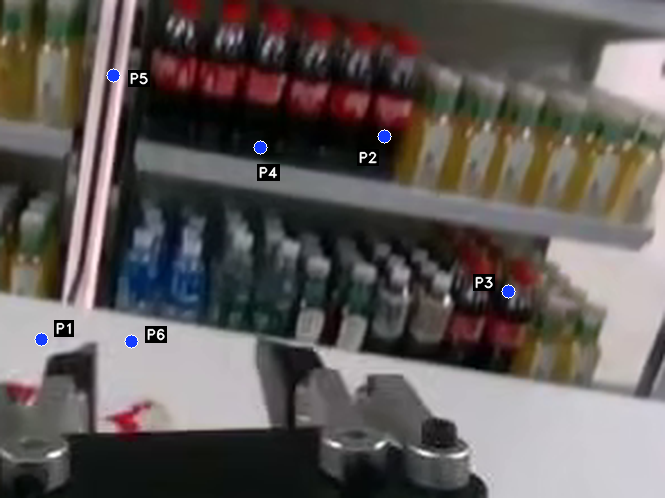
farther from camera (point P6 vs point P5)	Point P5.
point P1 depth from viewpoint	0.3 m.
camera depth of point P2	1.2 m.
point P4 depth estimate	1.2 m.
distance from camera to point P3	1.3 m.
